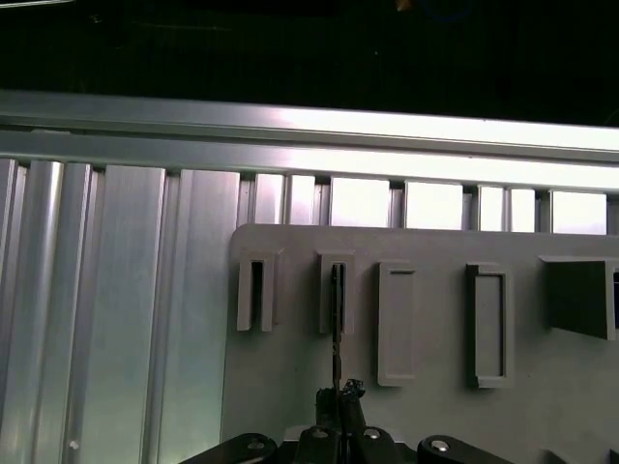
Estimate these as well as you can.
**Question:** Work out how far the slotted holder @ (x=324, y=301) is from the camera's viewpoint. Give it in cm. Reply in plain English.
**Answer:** Close to 18.3 centimetres.

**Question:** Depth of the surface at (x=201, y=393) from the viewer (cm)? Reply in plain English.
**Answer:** The camera is 19.3 centimetres from the surface at (x=201, y=393).

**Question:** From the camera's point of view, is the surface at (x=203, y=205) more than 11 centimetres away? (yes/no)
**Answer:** Yes.

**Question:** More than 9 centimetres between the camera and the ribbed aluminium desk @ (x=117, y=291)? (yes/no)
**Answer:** Yes.

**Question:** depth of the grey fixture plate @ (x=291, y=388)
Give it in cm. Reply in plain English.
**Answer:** Close to 19.0 centimetres.

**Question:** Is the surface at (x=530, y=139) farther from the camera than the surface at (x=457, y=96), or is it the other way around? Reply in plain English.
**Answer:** It would be the surface at (x=457, y=96).

